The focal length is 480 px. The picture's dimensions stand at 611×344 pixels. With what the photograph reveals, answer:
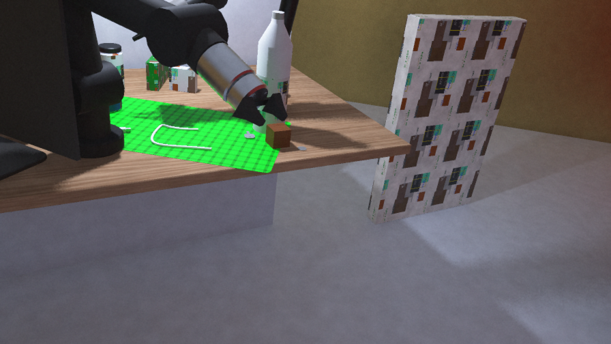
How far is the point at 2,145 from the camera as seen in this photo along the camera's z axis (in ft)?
3.48

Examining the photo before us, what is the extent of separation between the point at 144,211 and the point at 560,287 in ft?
6.04

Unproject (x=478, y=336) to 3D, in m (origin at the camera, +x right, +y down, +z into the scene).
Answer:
(0.656, 0.622, 1.829)

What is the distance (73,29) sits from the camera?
976 mm

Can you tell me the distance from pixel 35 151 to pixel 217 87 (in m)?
0.50

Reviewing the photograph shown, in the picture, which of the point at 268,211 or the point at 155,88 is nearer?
the point at 155,88

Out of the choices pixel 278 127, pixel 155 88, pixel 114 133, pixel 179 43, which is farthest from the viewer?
pixel 155 88

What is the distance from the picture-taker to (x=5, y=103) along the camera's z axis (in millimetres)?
905

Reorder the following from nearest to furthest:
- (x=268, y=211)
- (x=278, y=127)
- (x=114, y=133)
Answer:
(x=114, y=133) < (x=278, y=127) < (x=268, y=211)

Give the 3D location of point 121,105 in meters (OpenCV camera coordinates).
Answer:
(-0.506, -0.183, 1.328)

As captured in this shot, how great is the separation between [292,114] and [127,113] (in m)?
0.47

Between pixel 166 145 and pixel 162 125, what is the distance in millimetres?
123

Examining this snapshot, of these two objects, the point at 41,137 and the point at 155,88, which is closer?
the point at 41,137

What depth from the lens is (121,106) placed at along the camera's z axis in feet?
4.34

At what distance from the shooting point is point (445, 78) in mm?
2186

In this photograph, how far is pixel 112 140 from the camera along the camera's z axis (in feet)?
3.55

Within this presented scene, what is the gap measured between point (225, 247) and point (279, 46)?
1.18m

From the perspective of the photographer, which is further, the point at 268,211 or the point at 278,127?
the point at 268,211

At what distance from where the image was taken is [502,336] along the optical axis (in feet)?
6.04

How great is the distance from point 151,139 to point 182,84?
0.38 metres

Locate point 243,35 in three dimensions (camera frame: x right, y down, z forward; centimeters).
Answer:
(-23.5, -51.5, 181.5)

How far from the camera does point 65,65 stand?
31.63 inches

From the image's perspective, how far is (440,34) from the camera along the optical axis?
6.726ft
